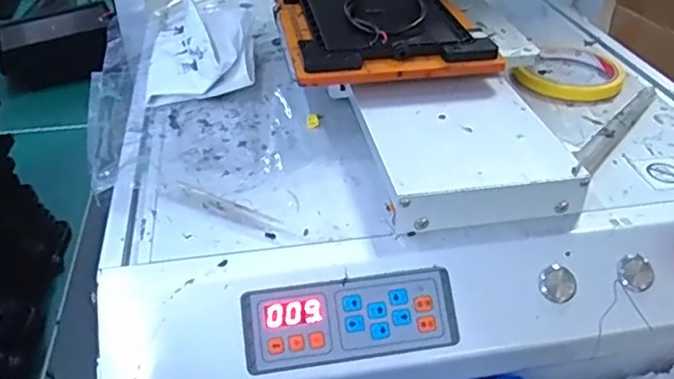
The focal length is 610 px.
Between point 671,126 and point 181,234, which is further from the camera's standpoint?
point 671,126

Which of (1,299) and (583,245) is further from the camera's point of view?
(1,299)

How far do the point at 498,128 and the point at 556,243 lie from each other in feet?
0.296

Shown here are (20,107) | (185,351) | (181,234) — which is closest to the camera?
(185,351)

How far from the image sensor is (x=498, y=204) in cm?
36.4

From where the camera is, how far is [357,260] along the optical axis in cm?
34.4

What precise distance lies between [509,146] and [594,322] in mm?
117

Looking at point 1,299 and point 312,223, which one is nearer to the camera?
point 312,223

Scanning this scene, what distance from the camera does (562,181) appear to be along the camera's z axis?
0.362 m

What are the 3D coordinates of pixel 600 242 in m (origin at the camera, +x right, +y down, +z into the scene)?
(0.158, 0.032, 0.364)

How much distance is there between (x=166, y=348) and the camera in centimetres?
32.1

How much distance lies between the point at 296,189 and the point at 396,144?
7.0 cm

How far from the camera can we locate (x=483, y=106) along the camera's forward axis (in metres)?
0.432

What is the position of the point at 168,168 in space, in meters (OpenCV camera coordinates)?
(-0.114, -0.015, 0.416)

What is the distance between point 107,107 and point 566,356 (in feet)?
1.237

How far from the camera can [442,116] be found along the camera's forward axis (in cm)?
41.8

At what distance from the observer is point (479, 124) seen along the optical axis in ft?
1.348

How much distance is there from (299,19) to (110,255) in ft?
0.862

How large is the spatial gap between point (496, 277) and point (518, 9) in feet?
1.408

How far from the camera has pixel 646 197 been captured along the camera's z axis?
0.391 meters

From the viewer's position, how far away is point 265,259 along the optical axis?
34.4cm

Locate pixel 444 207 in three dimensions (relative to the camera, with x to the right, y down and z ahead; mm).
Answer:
(63, 11, 360)

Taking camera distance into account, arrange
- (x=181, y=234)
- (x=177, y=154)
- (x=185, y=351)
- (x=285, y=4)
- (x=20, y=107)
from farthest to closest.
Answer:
(x=20, y=107) → (x=285, y=4) → (x=177, y=154) → (x=181, y=234) → (x=185, y=351)
